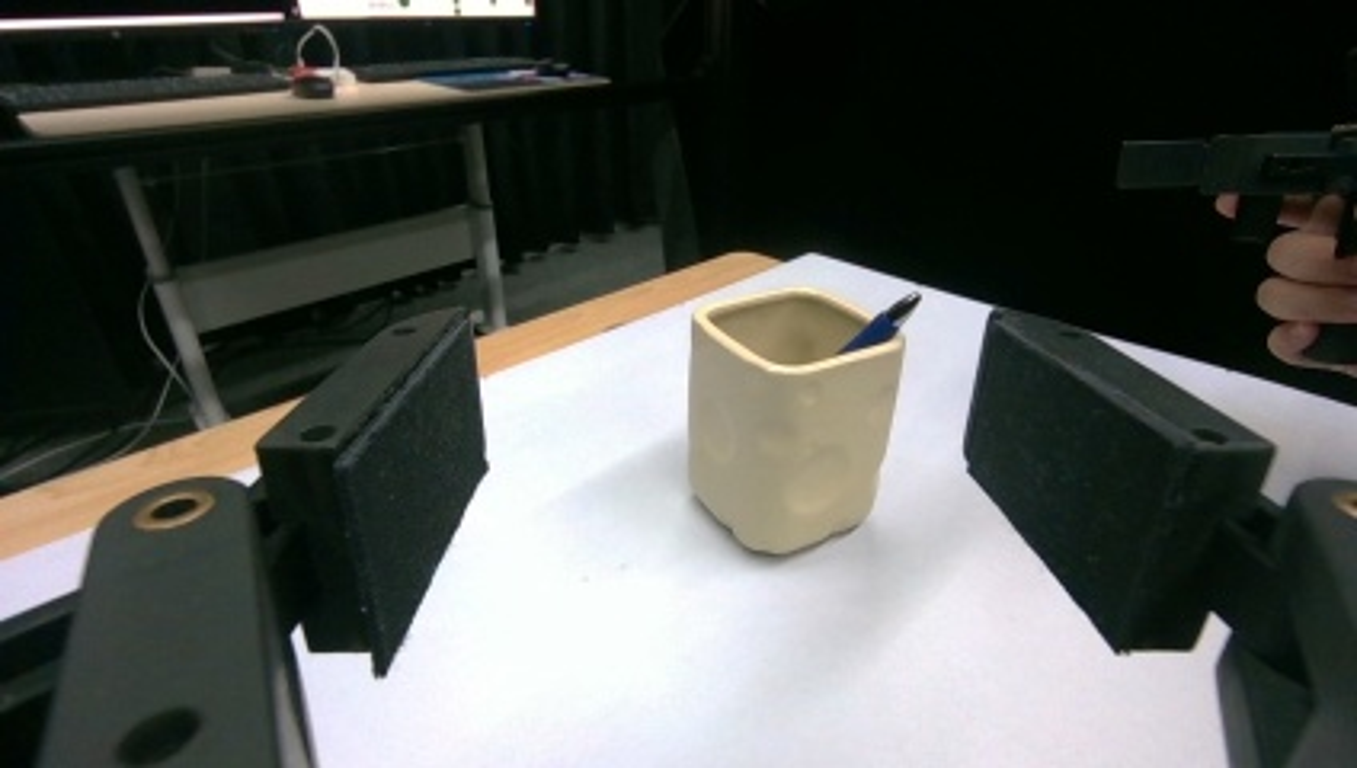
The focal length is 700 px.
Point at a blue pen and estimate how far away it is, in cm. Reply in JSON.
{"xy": [878, 331], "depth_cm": 31.8}
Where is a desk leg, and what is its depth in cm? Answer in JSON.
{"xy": [196, 366], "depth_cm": 148.3}
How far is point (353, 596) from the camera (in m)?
0.076
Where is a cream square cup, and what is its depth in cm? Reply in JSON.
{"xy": [788, 401], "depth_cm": 29.3}
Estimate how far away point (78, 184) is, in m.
1.391
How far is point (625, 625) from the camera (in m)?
0.307
